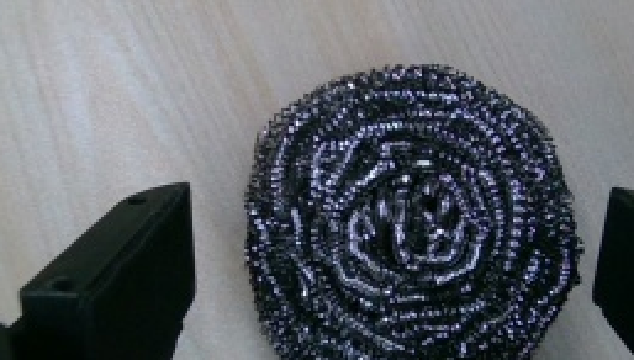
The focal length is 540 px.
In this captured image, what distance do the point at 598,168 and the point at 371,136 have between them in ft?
0.21

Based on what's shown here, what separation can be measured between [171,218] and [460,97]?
0.05 m

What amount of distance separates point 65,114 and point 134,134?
1.8cm

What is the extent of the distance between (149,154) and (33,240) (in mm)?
34

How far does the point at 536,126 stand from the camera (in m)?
0.09

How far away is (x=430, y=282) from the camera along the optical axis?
8.5 cm

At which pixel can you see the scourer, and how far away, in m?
(413, 228), 0.085 m

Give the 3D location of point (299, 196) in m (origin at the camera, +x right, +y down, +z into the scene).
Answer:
(-0.003, 0.003, 0.088)

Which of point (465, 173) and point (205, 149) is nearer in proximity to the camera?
point (465, 173)

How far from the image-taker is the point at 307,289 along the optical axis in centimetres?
8.6

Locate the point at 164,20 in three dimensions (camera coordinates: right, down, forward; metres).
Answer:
(-0.037, -0.039, 0.131)

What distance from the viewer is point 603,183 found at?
120 millimetres

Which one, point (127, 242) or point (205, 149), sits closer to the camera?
point (127, 242)

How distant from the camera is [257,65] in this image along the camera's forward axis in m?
0.13

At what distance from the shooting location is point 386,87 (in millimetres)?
91

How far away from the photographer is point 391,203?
8.5 centimetres

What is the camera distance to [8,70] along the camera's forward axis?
0.13 m

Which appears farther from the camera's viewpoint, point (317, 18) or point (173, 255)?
point (317, 18)
